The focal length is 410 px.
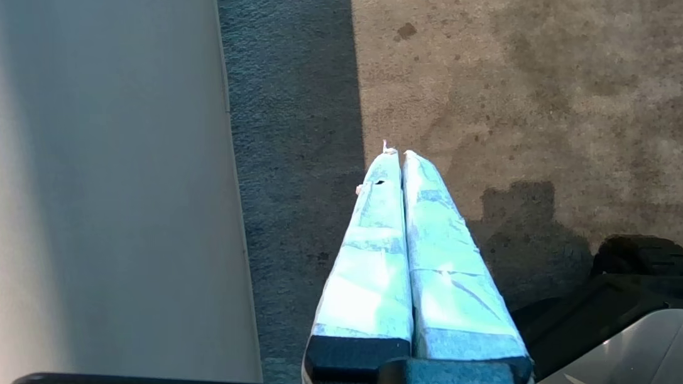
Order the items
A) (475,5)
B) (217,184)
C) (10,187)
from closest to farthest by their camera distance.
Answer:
1. (10,187)
2. (217,184)
3. (475,5)

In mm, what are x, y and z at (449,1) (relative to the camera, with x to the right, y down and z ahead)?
(144, -254, 532)

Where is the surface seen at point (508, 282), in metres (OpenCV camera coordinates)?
(0.241, 0.131, 0.581)

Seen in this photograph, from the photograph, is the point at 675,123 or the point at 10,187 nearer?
the point at 10,187

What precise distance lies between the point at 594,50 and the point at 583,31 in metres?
0.030

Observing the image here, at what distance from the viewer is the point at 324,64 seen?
558 millimetres

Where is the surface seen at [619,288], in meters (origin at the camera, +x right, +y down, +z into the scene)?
(0.292, 0.102, 0.416)

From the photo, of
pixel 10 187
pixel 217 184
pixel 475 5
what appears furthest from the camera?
pixel 475 5

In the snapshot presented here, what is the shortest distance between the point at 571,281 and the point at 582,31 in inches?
13.70

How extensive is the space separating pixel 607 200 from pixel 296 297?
0.466m

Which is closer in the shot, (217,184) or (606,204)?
(217,184)

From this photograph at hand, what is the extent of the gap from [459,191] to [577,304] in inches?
7.97

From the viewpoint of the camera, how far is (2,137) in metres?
0.153

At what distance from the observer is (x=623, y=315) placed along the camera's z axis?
0.387m

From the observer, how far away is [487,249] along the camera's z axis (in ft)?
1.889

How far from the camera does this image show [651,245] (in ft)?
1.659

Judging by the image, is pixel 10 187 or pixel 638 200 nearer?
pixel 10 187

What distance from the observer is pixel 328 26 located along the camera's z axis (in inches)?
21.64

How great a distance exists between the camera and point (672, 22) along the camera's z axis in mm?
511

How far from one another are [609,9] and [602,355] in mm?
434

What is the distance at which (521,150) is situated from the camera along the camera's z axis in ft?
1.819

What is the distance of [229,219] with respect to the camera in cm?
38.3

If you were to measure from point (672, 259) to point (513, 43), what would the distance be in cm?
33.8
